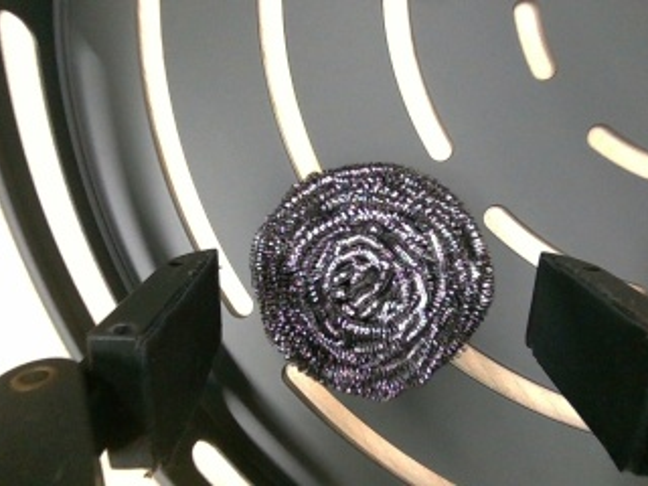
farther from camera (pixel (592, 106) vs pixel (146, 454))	Pixel (592, 106).
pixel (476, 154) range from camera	0.139 m.
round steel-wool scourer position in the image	(369, 276)
